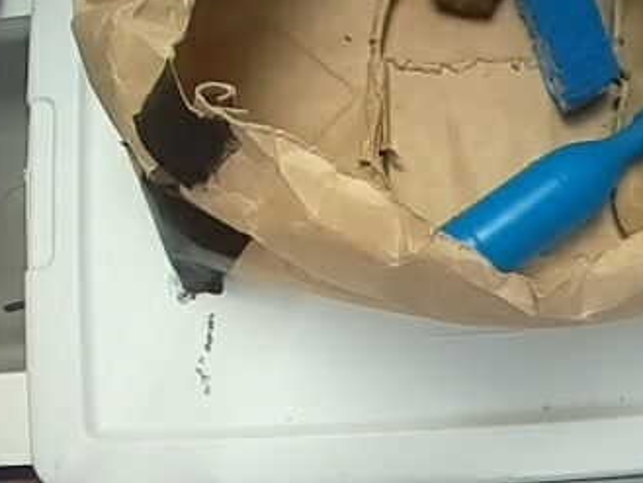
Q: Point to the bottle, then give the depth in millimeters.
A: (552, 194), 253 mm
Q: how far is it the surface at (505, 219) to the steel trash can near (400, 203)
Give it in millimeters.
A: I can't spot any steel trash can.
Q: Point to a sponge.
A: (569, 26)
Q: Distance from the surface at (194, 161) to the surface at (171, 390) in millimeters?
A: 148 mm
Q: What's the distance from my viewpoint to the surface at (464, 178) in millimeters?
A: 288 mm
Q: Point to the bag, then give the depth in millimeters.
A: (376, 249), 168 mm
